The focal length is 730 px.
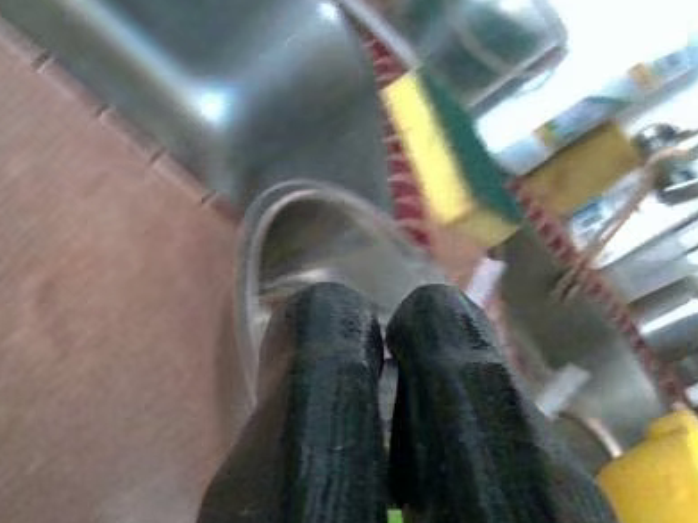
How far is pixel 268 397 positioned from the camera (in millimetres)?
76

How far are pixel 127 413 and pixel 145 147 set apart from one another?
0.085 meters

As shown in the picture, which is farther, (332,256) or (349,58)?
(349,58)

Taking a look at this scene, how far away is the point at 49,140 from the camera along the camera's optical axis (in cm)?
17.1

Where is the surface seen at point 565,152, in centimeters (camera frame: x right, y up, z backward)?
(19.2, 9.7, -65.1)

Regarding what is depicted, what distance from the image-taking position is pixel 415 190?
39.2cm

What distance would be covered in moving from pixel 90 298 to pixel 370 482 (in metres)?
0.111

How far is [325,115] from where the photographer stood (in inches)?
18.83

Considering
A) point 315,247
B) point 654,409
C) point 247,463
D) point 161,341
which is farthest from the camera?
point 654,409

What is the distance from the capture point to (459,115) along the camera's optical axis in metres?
0.438

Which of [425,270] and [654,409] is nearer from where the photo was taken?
[425,270]

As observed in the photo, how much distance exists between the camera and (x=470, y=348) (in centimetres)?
8.3

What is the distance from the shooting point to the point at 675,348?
0.760m

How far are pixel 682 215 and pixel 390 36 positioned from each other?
34.5cm

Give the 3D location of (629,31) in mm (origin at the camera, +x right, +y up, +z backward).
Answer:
(201, 166, -525)

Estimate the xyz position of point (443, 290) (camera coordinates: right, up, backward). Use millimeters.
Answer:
(13, -4, -100)

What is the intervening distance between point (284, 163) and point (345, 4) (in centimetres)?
11.4

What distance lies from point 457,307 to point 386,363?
1.3cm

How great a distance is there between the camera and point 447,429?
69 mm

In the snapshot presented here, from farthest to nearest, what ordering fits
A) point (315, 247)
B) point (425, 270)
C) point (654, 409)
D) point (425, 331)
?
point (654, 409) > point (425, 270) > point (315, 247) > point (425, 331)

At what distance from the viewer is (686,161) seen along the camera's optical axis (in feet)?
2.132

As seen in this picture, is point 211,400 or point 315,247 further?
point 315,247
